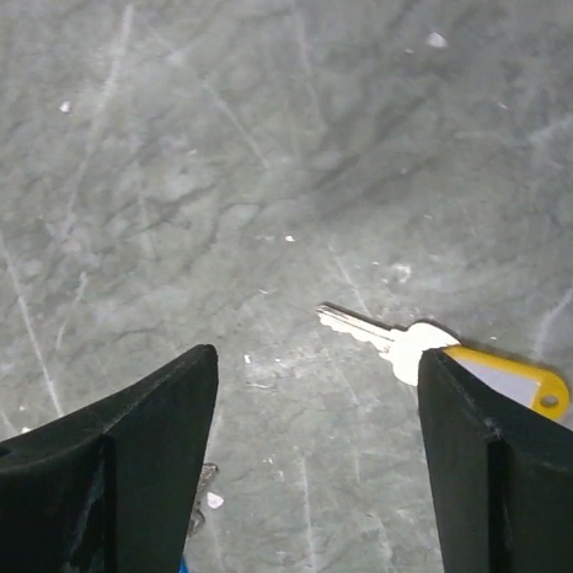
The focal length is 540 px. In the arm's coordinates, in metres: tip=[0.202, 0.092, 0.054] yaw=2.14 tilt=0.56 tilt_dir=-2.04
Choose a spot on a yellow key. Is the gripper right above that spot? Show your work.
Yellow key: pixel (529, 384)
Going straight down, the gripper lands at: (362, 293)
Offset right in the image ≈ 0.060 m
Offset up in the image ≈ -0.027 m
Image right, in the arm's axes = (cos(yaw), sin(yaw)) = (cos(2.14), sin(2.14)) = (-0.539, 0.842)
Image up, in the arm's axes = (-sin(yaw), cos(yaw)) = (-0.842, -0.539)
Move = offset right × image right + offset up × image up = 0.060 × (-0.539, 0.842) + (-0.027) × (-0.842, -0.539) = (-0.010, 0.065) m
Goal = tip + move = (0.202, 0.092) + (-0.010, 0.065) = (0.192, 0.157) m
Length of the move = √((-0.010)² + 0.065²) = 0.066 m
Lined up (within 0.02 m)? 0.066 ≥ 0.02, so no
